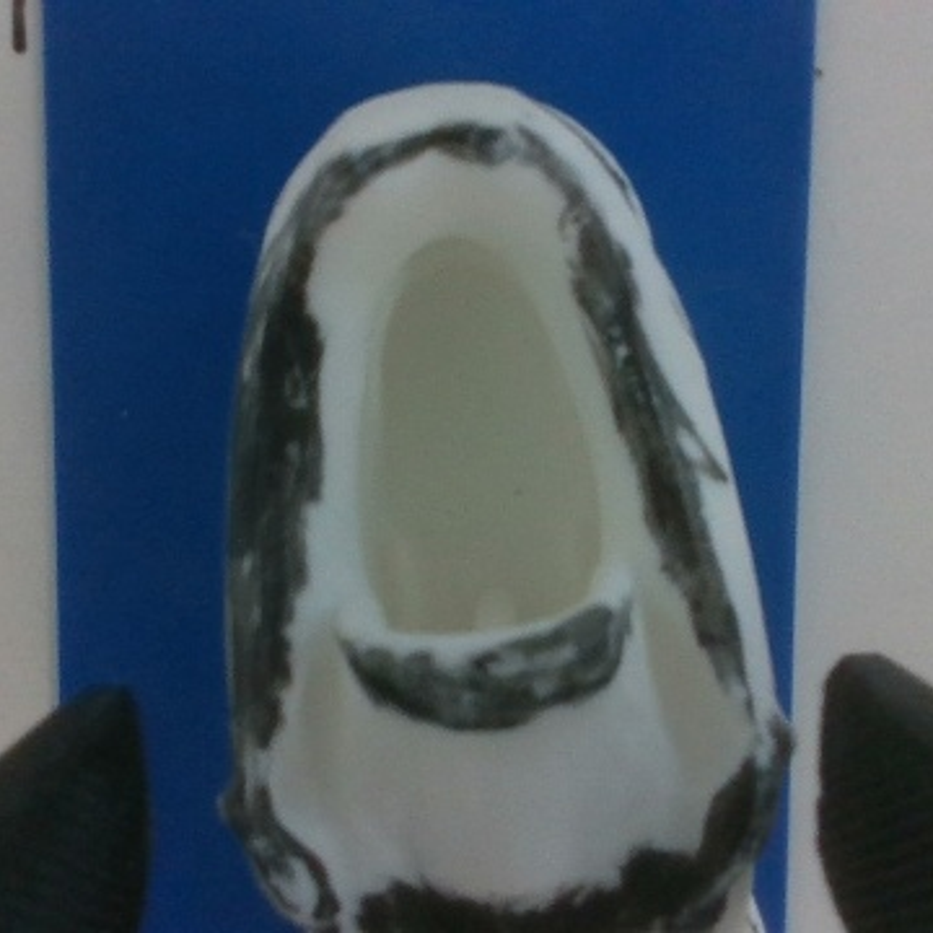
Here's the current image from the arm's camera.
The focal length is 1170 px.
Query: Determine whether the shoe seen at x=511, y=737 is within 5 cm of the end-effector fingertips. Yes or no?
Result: Yes
